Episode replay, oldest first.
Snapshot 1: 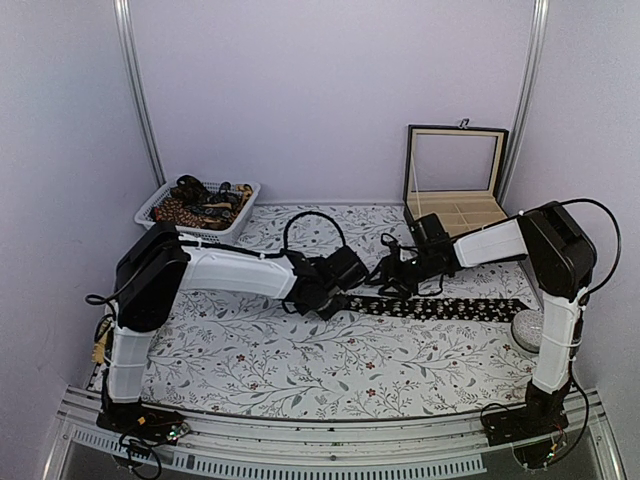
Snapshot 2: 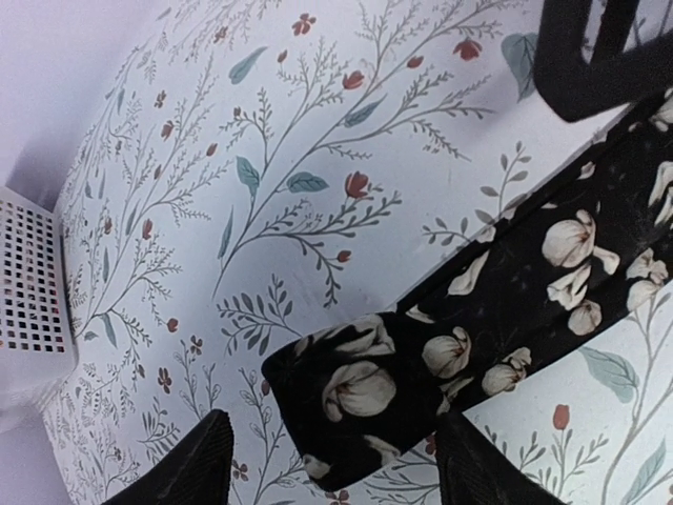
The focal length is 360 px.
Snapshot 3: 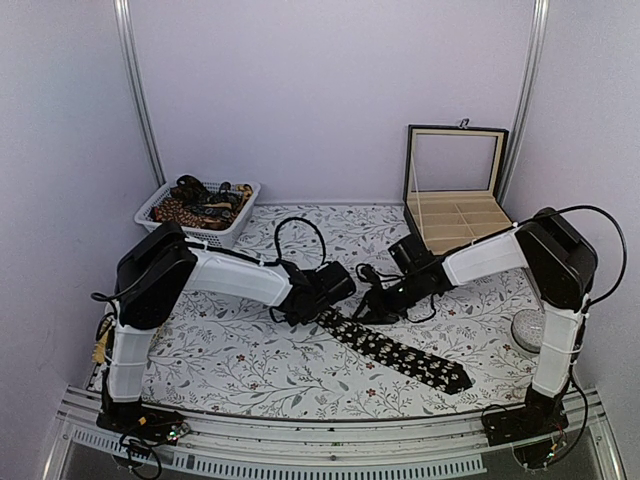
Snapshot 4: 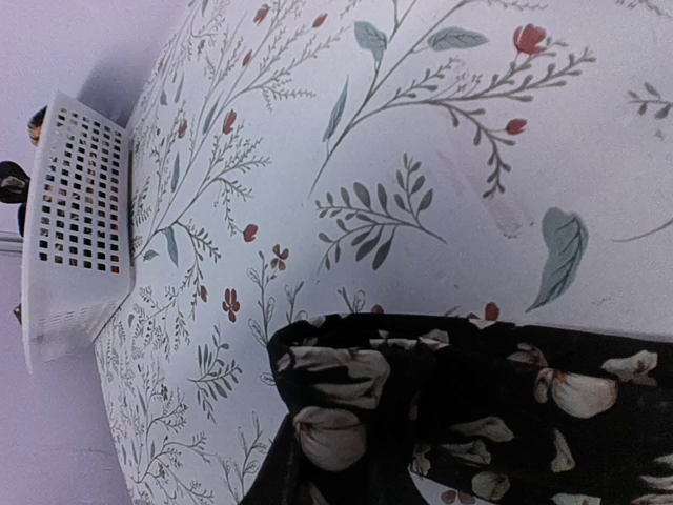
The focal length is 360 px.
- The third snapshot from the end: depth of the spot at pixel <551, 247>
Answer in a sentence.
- The depth of the spot at pixel <551, 247> is 3.9in.
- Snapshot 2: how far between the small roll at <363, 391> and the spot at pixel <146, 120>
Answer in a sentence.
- The actual distance between the small roll at <363, 391> and the spot at pixel <146, 120> is close to 10.9in.
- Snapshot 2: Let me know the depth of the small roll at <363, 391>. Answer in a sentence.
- Along the camera's viewing axis, the small roll at <363, 391> is 3.3in out.
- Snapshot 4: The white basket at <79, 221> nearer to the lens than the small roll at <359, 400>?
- nope
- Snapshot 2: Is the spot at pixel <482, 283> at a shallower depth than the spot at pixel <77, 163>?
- yep
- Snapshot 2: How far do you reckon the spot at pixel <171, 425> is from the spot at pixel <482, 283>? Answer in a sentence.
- The distance from the spot at pixel <171, 425> to the spot at pixel <482, 283> is 8.2in.
